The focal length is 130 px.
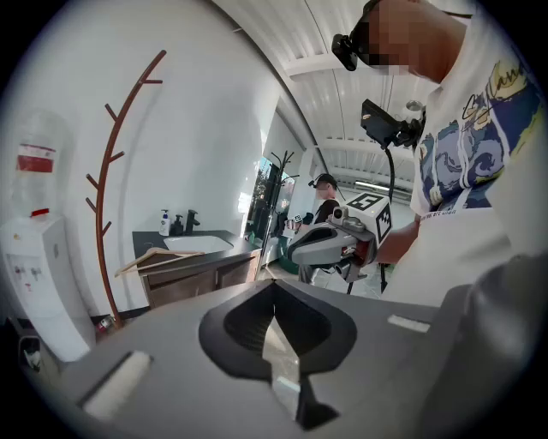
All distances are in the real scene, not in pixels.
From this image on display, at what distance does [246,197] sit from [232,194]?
20.1 centimetres

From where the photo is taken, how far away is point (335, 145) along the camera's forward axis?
8.427ft

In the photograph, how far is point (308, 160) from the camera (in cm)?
289.1

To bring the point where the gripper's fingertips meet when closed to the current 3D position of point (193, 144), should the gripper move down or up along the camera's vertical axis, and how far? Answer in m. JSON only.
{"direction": "up", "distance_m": 0.587}

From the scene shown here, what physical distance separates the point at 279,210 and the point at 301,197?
2.754 feet

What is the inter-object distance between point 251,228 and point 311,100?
2.306 meters

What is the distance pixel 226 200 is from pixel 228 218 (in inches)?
7.36

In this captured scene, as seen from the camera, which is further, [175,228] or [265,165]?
[265,165]

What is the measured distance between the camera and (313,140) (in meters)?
2.640

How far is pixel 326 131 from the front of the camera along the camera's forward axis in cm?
239.4

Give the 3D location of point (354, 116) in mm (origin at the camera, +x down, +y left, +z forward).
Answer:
(-1712, -1378, 1637)

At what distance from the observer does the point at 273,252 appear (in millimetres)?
2311

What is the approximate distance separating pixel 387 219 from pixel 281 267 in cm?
236.1

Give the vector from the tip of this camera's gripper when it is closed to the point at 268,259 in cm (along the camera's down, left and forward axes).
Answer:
(69.2, 9.6, 211.3)

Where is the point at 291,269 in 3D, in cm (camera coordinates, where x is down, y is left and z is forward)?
(93.4, -32.3, 219.6)

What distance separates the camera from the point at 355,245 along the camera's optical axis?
0.617 ft

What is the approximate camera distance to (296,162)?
2.696m

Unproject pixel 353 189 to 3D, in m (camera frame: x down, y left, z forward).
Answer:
(-1.025, -2.983, 4.338)

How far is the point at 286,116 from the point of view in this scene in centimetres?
181.6

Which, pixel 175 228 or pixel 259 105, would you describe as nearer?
pixel 175 228

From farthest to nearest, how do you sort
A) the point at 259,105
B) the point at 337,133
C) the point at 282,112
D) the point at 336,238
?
the point at 337,133
the point at 282,112
the point at 259,105
the point at 336,238

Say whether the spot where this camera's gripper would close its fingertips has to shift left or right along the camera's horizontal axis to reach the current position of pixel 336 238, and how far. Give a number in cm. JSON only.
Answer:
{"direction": "right", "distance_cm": 8.8}

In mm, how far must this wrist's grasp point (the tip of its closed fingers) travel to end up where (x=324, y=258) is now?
85

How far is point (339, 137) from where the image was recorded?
2451mm

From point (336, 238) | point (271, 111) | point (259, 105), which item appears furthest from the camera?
point (271, 111)

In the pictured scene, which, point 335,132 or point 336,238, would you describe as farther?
point 335,132

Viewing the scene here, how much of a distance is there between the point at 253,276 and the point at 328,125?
289.8cm
